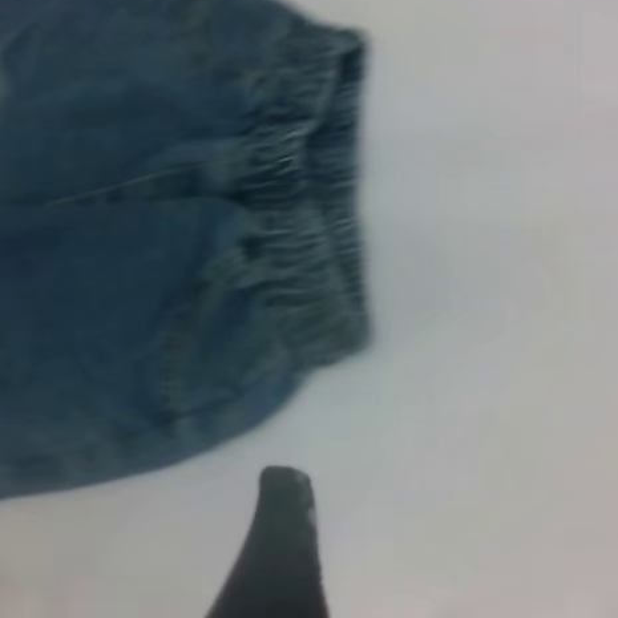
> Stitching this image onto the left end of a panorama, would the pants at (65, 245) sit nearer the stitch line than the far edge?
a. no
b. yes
a
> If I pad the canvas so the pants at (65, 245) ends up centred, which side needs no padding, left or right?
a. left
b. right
b
